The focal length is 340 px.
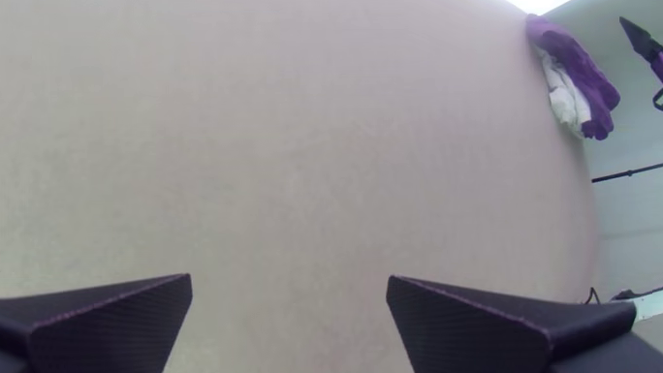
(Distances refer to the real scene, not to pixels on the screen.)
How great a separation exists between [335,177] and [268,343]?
0.139m

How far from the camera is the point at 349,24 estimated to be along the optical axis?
317mm

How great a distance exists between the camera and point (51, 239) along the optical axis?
0.516ft

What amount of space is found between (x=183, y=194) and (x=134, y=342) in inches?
6.21

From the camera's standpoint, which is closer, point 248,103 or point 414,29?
point 248,103

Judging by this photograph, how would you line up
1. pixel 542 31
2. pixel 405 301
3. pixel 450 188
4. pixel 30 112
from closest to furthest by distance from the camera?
pixel 405 301 < pixel 30 112 < pixel 450 188 < pixel 542 31

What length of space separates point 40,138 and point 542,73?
0.810m

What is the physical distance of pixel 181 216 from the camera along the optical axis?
206 millimetres

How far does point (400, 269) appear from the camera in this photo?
28.8cm

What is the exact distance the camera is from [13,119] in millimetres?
151

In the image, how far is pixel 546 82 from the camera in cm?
58.6

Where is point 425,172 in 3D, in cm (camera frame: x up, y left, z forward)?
(1.4, -9.3, 32.5)

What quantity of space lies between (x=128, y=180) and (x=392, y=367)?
264 mm

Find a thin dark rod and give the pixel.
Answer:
(651, 168)

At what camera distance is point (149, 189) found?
19.8 cm

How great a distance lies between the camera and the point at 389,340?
0.269 metres

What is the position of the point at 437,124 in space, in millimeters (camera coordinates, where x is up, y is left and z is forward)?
(68, -117, 350)

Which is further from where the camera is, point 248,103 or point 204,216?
point 248,103
